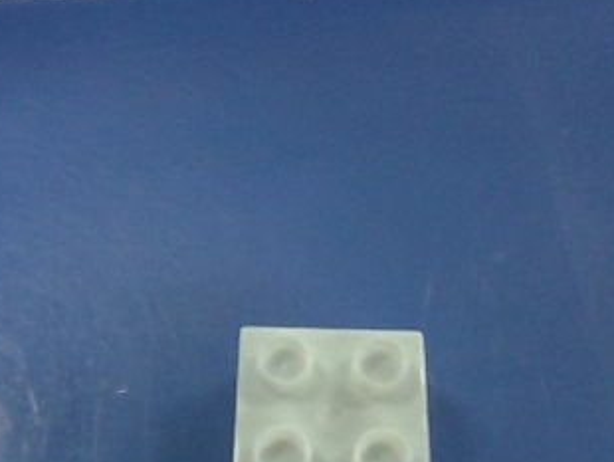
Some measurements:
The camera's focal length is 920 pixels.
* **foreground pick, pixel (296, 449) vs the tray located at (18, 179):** Pixel (296, 449).
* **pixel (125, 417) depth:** 17.1 cm.
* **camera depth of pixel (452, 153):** 20.6 cm.
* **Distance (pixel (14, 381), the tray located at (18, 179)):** 4.8 cm.
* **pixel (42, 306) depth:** 18.3 cm.
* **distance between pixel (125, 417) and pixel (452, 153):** 9.1 cm.
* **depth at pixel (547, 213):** 19.9 cm.
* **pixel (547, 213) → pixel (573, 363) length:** 3.5 cm.
